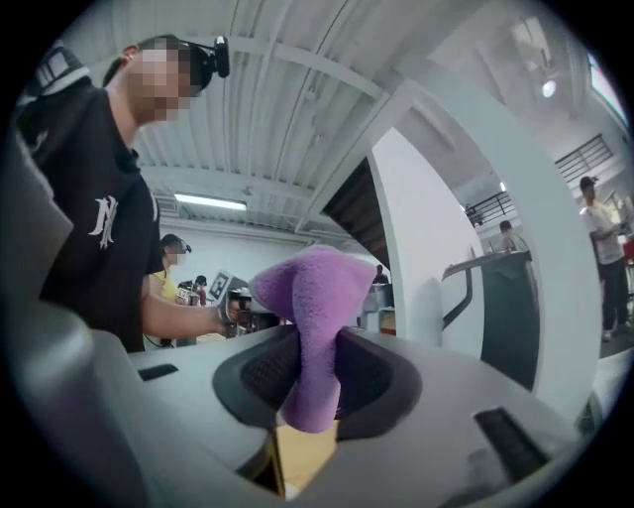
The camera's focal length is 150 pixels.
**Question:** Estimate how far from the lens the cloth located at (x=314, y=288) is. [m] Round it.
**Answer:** Estimated at 0.1 metres.

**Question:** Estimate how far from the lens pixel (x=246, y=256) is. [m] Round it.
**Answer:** Estimated at 3.2 metres.

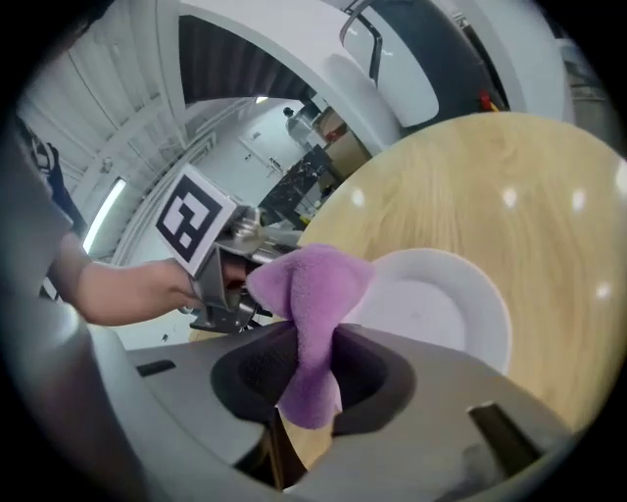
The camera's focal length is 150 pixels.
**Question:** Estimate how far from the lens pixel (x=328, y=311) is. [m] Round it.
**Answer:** Estimated at 0.1 metres.

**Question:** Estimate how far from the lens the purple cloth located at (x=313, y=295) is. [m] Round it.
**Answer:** Estimated at 0.1 metres.

